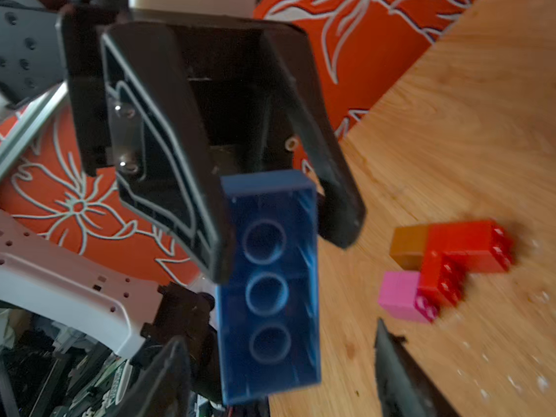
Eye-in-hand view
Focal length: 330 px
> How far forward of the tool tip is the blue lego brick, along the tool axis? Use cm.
2.0 centimetres
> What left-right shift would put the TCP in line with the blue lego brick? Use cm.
left: 0.6 centimetres
